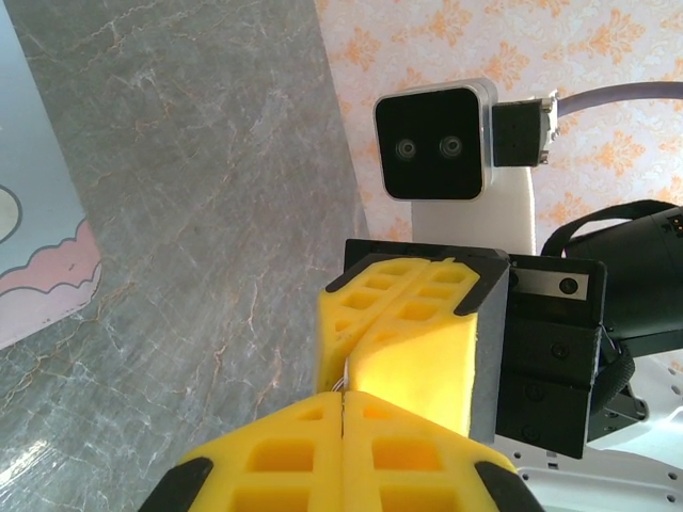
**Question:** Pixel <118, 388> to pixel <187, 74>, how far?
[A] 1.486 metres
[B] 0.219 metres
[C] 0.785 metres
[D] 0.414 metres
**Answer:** B

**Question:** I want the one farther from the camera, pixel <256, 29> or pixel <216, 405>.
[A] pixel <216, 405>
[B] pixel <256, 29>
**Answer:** B

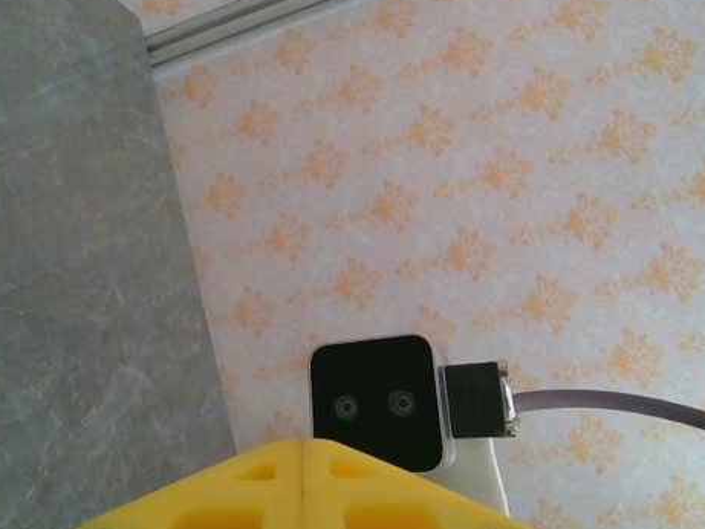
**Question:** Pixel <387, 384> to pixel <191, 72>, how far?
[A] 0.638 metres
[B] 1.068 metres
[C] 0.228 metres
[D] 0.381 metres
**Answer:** A

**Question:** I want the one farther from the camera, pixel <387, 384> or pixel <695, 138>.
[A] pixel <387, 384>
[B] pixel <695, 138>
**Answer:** B

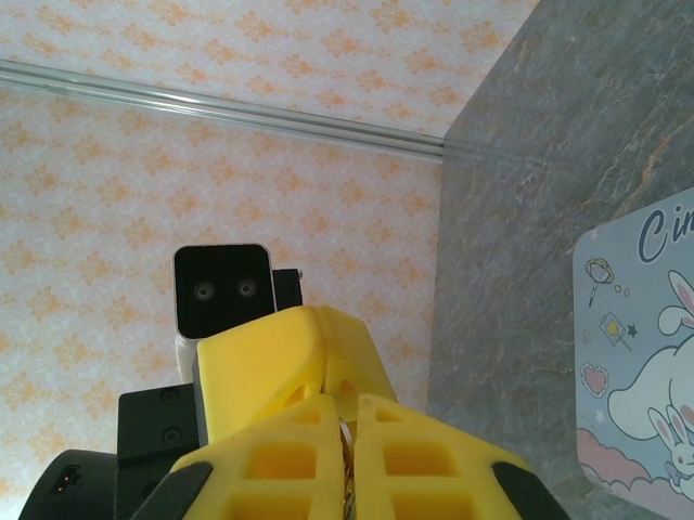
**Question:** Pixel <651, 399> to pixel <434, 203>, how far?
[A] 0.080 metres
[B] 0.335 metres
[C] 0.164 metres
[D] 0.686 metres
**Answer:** D

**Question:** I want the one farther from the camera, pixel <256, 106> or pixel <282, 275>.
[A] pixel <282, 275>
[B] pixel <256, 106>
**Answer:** B

